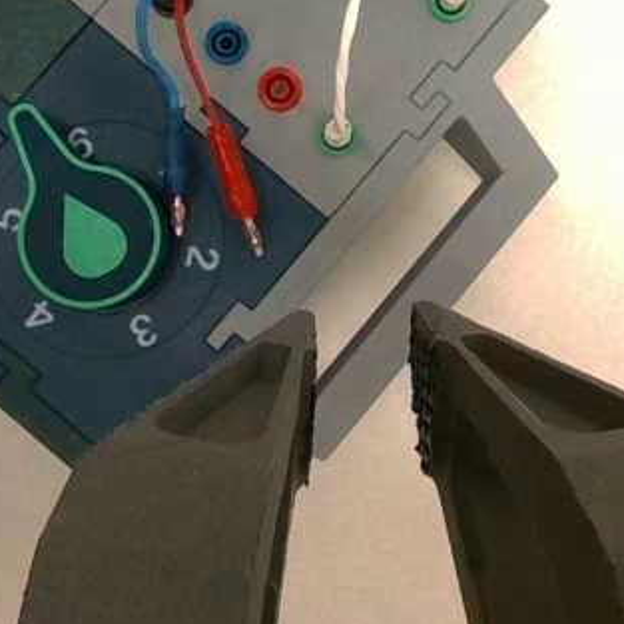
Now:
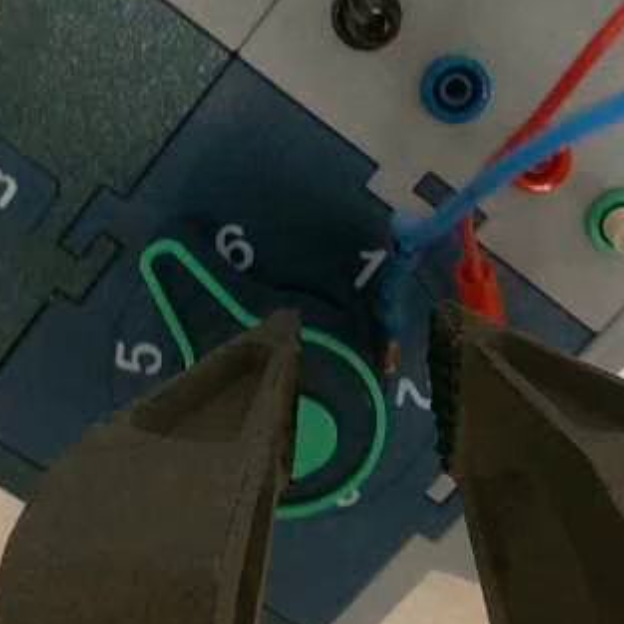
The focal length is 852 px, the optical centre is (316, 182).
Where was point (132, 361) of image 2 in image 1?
[3, 221]
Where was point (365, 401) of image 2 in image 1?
[148, 225]
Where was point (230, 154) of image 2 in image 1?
[83, 80]
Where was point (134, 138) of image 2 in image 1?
[23, 67]
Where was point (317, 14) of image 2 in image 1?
out of view
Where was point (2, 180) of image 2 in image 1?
out of view
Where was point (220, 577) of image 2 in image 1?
on the gripper
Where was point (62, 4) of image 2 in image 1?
out of view
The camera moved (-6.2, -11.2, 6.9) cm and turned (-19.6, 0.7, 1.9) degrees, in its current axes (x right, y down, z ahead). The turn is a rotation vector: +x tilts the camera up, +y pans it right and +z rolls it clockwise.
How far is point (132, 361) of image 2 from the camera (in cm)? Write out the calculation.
In image 1: (3, 221)
Lens distortion: small
With the camera's turn undone = (3, 221) rotated by (19.6, -0.7, -1.9) degrees = (-26, -67)
Disparity in y = -67 − 361 = -428 px
Pixels from centre = -67 − 182 = -249 px
Depth = (focal length × move down − pixels from centre × move ahead) ÷ disparity = (852 × (-11.2) − (-249) × 6.9) ÷ (-428) = (-9542.4 − (-1718.1)) ÷ (-428) = -7824.3 ÷ (-428) = 18.3 cm
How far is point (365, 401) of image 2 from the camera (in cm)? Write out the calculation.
In image 1: (148, 225)
Lens distortion: small
With the camera's turn undone = (148, 225) rotated by (19.6, -0.7, -1.9) degrees = (126, -68)
Disparity in y = -68 − 401 = -469 px
Pixels from centre = -68 − 182 = -250 px
Depth = (focal length × move down − pixels from centre × move ahead) ÷ disparity = (852 × (-11.2) − (-250) × 6.9) ÷ (-469) = (-9542.4 − (-1725)) ÷ (-469) = -7817.4 ÷ (-469) = 16.7 cm
